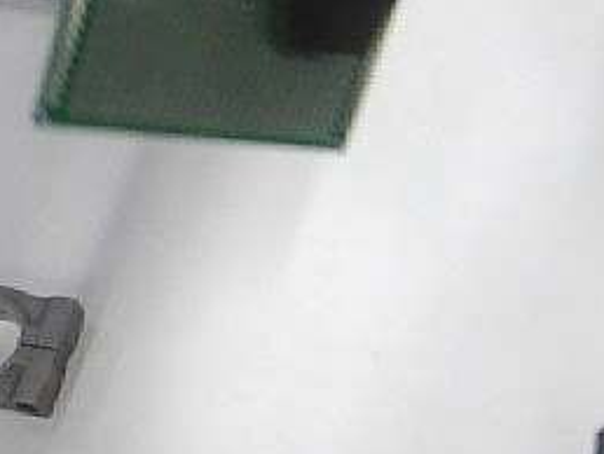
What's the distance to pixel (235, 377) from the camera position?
14.0in.
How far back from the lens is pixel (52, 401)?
13.9in.
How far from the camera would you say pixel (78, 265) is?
15.1in.
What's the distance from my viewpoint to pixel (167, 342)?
14.4in.
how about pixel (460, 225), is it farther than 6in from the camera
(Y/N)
Y.
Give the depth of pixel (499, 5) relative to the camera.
17.1in.
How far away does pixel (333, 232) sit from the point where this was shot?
15.1in.
